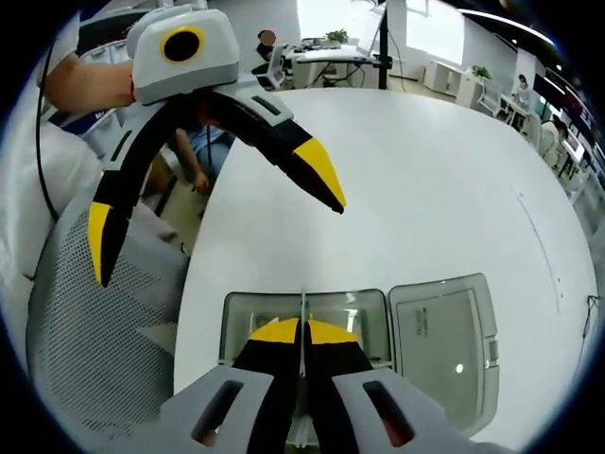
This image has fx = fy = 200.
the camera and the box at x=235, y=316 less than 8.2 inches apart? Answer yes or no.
yes
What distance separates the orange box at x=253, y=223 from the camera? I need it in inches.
I don't see the orange box anywhere in the frame.
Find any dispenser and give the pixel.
No dispenser in view, so I can't say.
